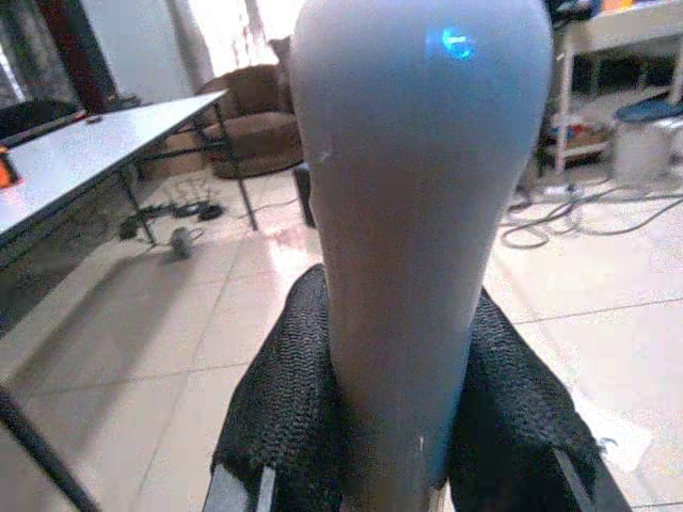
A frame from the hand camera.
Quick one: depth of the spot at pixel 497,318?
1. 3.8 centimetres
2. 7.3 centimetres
2
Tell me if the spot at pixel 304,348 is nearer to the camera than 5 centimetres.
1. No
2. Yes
1
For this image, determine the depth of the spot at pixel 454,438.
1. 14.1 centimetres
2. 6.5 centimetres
2
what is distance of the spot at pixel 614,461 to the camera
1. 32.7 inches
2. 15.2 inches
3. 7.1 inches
1
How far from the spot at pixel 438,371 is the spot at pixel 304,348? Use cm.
1.9 centimetres
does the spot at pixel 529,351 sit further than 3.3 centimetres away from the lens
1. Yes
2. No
1
